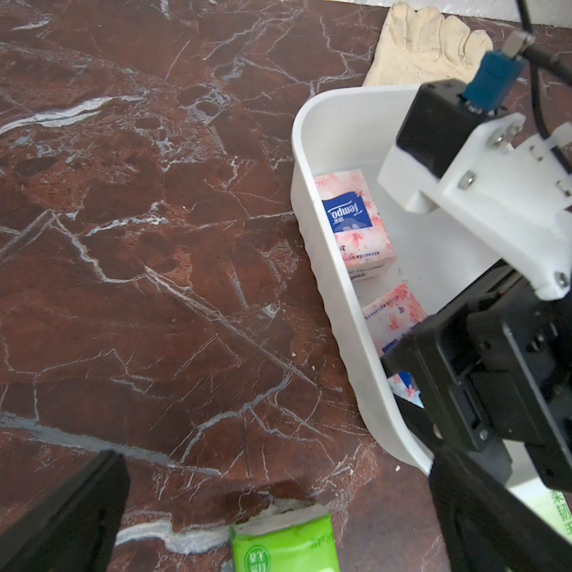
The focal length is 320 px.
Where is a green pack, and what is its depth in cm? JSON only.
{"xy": [282, 545], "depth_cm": 15.3}
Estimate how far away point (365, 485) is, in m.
0.20
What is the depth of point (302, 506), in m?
0.18
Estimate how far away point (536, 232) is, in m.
0.12
